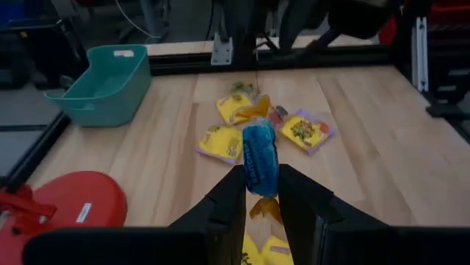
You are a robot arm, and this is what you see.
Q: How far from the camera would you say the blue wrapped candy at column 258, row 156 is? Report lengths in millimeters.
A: 99 millimeters
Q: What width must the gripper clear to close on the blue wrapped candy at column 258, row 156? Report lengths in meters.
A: 0.014 meters
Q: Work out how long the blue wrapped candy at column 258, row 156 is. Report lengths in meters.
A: 0.031 meters
